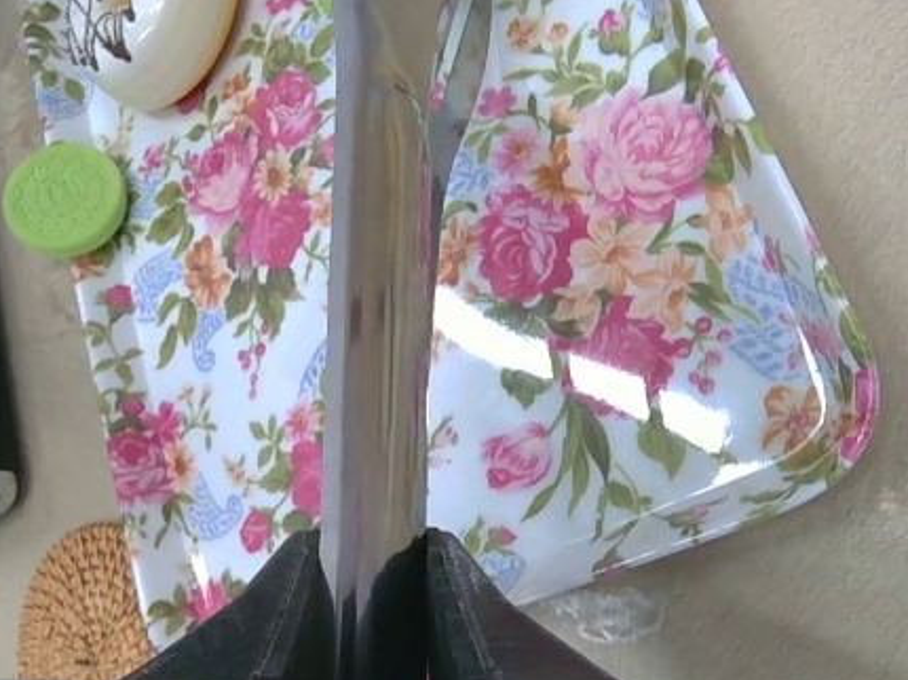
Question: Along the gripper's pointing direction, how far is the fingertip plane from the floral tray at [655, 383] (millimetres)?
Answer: about 49 mm

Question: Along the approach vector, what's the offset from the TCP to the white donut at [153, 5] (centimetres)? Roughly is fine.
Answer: about 19 cm

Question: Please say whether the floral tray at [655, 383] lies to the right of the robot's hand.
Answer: yep

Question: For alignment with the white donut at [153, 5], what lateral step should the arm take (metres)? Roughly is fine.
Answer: left: 0.07 m

